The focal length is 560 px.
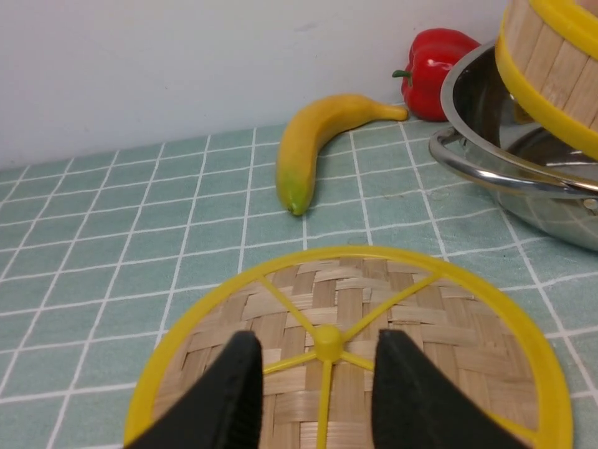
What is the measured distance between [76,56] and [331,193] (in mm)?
282

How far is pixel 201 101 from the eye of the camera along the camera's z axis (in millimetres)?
569

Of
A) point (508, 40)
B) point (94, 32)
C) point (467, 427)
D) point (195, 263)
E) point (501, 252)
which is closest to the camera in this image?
point (467, 427)

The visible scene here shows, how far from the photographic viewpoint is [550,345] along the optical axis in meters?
0.297

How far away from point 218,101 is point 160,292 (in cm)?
24.8

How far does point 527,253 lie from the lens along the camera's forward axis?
1.173 feet

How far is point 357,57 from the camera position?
21.53 inches

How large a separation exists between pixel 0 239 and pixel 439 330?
1.263 ft

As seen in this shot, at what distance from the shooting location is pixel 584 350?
0.953 feet

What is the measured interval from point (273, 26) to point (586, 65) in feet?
1.036

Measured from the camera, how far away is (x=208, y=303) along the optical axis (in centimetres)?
34.6

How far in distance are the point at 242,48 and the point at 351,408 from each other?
389mm

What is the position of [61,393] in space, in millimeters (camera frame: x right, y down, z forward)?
(-139, 99, 331)

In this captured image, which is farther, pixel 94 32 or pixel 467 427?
pixel 94 32

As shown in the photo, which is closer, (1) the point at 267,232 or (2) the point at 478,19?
(1) the point at 267,232

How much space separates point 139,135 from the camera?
59.1 cm

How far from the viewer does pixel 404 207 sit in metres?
0.422

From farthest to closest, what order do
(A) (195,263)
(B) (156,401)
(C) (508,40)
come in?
1. (A) (195,263)
2. (C) (508,40)
3. (B) (156,401)

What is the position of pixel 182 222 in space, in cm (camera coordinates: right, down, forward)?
(-9.5, -0.1, 45.8)

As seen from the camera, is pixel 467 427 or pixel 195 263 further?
pixel 195 263

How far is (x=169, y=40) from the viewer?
1.740 feet

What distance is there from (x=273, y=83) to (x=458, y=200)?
23.7cm

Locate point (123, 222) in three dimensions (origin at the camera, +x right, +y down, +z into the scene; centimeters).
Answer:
(-14.7, -0.1, 47.3)
